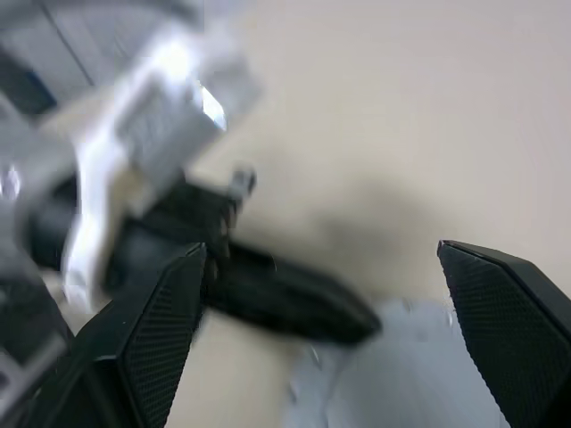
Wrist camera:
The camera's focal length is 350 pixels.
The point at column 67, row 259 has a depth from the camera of 5.1 in.
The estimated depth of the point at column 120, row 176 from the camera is 4.7 in.
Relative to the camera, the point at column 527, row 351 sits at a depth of 2.6 in.
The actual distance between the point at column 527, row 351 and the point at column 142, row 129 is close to 4.5 in.
